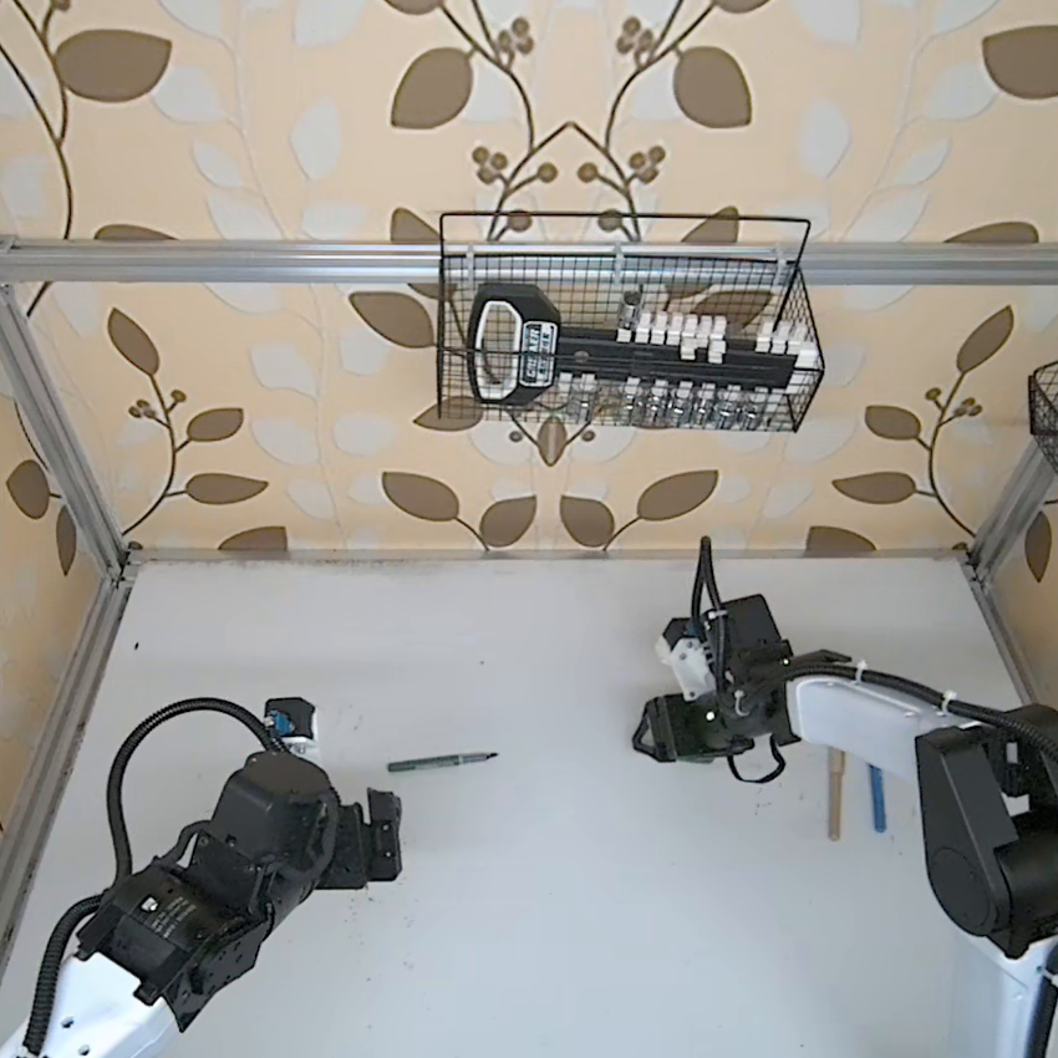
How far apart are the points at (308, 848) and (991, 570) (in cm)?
105.6
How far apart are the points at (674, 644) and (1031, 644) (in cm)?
55.6
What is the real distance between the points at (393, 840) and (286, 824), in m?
0.138
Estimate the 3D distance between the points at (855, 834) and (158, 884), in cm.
71.7
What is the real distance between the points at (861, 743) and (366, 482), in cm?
72.6
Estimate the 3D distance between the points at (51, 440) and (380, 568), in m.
0.424
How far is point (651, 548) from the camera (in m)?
1.256
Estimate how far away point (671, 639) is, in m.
0.961
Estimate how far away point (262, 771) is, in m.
0.573
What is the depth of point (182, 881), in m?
0.576
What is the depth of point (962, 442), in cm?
111.3
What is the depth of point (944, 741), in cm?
56.6
